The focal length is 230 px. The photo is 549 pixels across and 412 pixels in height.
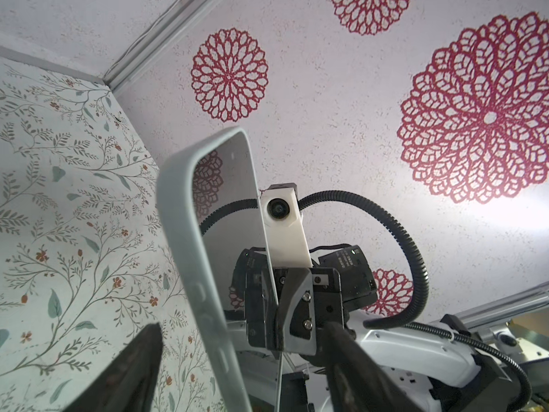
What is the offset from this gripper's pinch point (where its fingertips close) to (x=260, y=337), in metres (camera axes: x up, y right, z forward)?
(-0.029, 0.005, 0.056)

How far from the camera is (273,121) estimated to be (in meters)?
0.624

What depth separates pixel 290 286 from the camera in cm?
19.1

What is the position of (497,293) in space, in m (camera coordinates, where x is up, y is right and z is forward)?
(-0.221, 0.593, 0.724)

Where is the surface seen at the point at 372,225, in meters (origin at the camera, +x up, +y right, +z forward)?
(-0.049, 0.263, 0.686)

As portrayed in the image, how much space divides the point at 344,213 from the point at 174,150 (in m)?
0.518

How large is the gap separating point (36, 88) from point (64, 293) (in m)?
0.345

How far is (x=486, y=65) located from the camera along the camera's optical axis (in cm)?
58.3

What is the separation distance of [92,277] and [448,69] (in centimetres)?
81.0

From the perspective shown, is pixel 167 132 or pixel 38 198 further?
pixel 167 132

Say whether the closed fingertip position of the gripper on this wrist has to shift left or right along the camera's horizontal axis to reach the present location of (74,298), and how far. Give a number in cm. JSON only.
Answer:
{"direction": "left", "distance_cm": 24.6}

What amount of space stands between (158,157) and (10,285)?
49.7cm

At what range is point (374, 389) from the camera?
6.9cm

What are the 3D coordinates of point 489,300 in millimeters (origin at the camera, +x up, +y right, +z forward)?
(-242, 581, 731)

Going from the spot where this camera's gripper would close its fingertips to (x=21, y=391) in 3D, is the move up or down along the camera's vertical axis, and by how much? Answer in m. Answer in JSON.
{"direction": "down", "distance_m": 0.119}

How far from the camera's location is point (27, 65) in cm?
34.8

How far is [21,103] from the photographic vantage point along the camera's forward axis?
1.016 feet

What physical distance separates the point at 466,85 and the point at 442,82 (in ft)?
0.161

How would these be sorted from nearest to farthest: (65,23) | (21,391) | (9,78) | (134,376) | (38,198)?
(134,376), (21,391), (38,198), (9,78), (65,23)

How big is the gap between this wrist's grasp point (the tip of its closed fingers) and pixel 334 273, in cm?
15.8

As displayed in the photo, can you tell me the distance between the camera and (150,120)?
62.9cm

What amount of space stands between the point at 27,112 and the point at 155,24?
37.8 centimetres

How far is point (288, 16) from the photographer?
562 millimetres

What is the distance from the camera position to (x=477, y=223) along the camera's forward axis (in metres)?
0.676

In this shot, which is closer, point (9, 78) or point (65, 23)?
point (9, 78)

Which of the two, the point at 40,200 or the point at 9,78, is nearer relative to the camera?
the point at 40,200

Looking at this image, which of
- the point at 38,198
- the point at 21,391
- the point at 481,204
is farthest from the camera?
the point at 481,204
